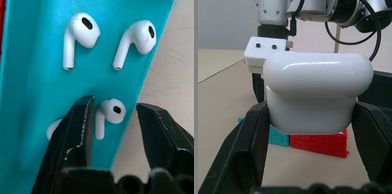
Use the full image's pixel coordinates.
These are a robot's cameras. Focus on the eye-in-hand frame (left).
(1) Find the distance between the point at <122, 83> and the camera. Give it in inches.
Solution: 4.1
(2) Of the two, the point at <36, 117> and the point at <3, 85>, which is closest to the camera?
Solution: point at <3, 85>
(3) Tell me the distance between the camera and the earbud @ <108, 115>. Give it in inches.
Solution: 3.9
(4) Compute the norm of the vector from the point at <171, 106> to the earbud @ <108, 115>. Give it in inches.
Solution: 1.9
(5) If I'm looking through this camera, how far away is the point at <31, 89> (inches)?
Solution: 3.9
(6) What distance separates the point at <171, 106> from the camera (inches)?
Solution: 4.4
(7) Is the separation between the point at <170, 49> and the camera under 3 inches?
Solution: no
